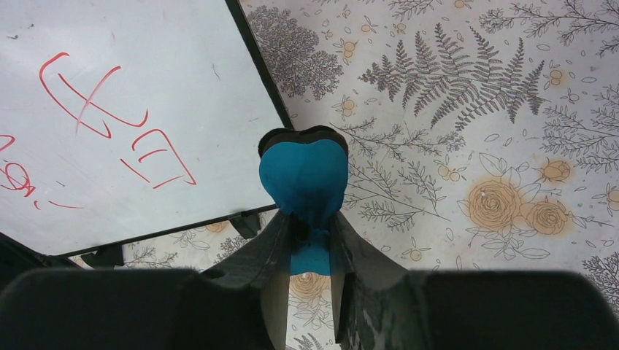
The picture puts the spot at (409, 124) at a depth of 286 mm.
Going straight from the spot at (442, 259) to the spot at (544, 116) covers 148 mm.
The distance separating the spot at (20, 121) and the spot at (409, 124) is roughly 289 mm.
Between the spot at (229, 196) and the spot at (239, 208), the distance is 17 mm.
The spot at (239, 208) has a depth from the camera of 273 mm.
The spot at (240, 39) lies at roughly 168 mm from the camera.
